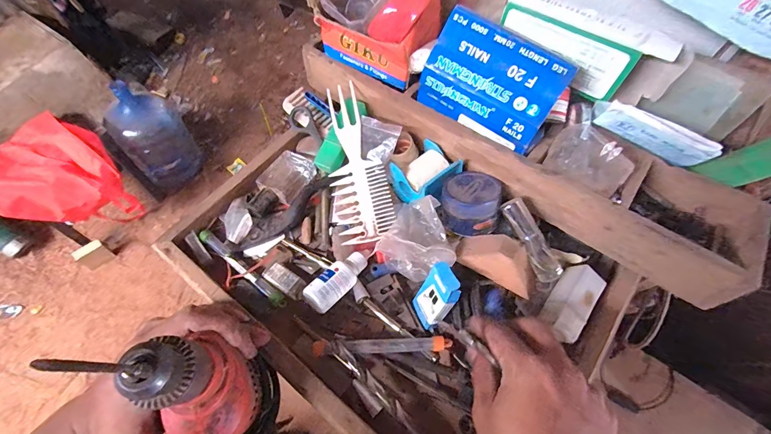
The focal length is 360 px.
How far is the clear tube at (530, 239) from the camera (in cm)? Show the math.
Opposite edges: (511, 199), (555, 281)
True span ≈ 9.4 cm
Apparent span = √((555 - 511)² + (281 - 199)²) = 93 px
Depth = focal length · true span / apparent span = 360 · 9.4 / 93 = 36.4 cm
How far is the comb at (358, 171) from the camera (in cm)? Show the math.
Opposite edges: (350, 80), (372, 242)
True span ≈ 18.8 cm
Apparent span = √((372 - 350)² + (242 - 80)²) = 163 px
Depth = focal length · true span / apparent span = 360 · 18.8 / 163 = 41.5 cm
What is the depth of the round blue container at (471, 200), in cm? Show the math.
Opposite edges: (471, 171), (471, 236)
True span ≈ 7.1 cm
Apparent span = 236 - 171 = 65 px
Depth = focal length · true span / apparent span = 360 · 7.1 / 65 = 39.3 cm
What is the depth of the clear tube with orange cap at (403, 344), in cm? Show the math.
Opposite edges: (347, 348), (452, 343)
True span ≈ 10.1 cm
Apparent span = √((452 - 347)² + (348 - 343)²) = 105 px
Depth = focal length · true span / apparent span = 360 · 10.1 / 105 = 34.6 cm
